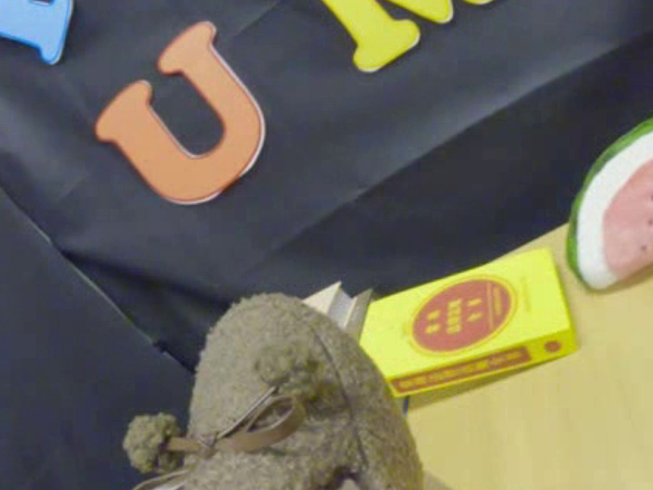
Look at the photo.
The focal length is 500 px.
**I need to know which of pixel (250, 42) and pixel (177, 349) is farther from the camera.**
Pixel (177, 349), by depth.

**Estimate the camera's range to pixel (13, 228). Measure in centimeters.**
Pixel (13, 228) sits about 96.5 centimetres away.

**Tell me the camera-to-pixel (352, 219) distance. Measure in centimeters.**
Roughly 87.7 centimetres.

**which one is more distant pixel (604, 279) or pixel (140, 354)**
The more distant is pixel (140, 354).

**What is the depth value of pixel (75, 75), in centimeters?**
87.4 centimetres from the camera.

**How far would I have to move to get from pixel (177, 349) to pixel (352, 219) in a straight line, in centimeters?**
Around 56.9 centimetres, point to point.

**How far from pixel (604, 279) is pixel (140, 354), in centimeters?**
~96.0 centimetres

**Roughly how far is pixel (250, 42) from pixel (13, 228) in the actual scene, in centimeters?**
Best guess: 69.3 centimetres.

